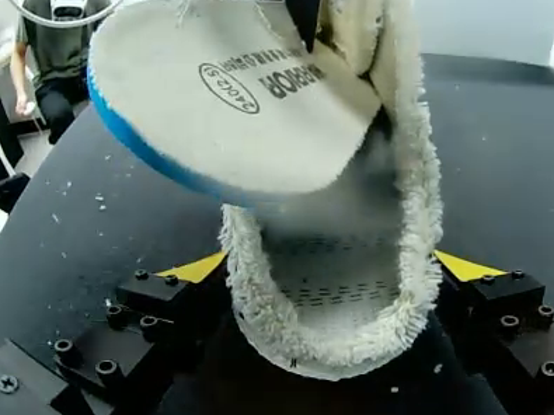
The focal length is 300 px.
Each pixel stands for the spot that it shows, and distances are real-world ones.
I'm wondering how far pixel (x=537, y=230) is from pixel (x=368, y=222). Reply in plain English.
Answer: Straight line: 112 mm.
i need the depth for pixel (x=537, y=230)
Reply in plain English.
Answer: Somewhere near 120 mm.
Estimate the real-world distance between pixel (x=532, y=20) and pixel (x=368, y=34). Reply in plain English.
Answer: It's about 405 mm.
